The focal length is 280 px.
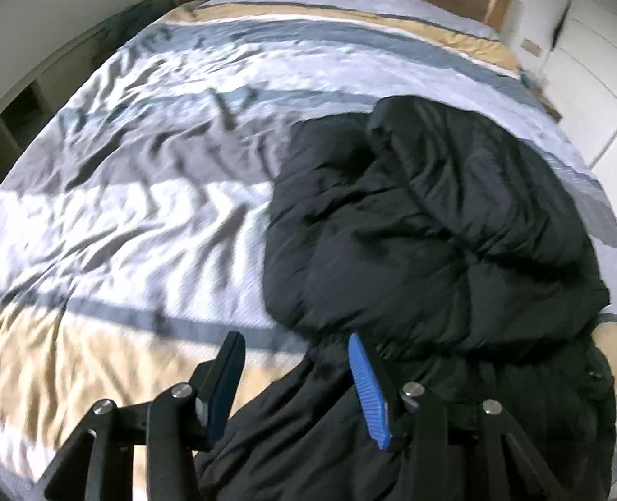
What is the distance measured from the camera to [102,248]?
11.43 inches

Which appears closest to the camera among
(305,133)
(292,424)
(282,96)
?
(292,424)

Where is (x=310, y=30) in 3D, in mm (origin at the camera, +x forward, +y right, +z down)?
(691, 13, -718)

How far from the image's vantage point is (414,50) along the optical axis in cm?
69.4

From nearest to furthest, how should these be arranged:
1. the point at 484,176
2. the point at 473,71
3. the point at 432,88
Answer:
the point at 484,176 → the point at 432,88 → the point at 473,71

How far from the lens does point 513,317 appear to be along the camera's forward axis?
17.4 cm

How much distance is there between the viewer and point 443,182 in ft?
0.73

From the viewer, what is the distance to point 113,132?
1.293 ft

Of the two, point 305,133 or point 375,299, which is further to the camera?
point 305,133

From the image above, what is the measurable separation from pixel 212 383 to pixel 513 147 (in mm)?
326

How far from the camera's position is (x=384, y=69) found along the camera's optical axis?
567mm

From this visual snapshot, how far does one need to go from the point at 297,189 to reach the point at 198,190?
15.5 centimetres

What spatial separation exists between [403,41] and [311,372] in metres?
1.06

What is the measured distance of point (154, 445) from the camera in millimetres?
46

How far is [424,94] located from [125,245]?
0.65 m

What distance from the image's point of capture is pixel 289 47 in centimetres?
59.9

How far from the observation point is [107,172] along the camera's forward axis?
0.35 m

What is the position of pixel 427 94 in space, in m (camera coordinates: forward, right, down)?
(0.521, 0.275, -0.361)

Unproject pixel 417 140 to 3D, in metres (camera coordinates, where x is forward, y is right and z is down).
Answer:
(0.234, 0.104, -0.106)

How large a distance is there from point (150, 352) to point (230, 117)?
38.6 centimetres

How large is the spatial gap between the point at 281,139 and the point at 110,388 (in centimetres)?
41.1

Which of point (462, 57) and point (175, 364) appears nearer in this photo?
point (175, 364)

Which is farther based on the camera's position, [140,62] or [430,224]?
[140,62]
